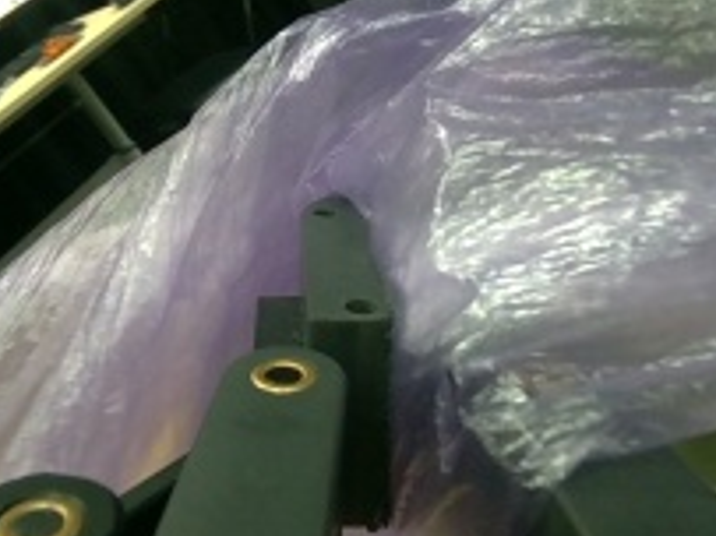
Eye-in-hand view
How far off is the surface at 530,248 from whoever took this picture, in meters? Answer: It's roughly 0.094 m from the lens.
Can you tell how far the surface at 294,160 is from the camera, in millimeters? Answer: Around 133 mm.
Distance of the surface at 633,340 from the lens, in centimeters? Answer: About 8.9 cm from the camera.
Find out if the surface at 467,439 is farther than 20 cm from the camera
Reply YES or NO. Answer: NO.
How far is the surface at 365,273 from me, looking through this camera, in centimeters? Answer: Roughly 9.6 cm from the viewpoint.
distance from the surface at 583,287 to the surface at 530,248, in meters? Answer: They're about 0.008 m apart.
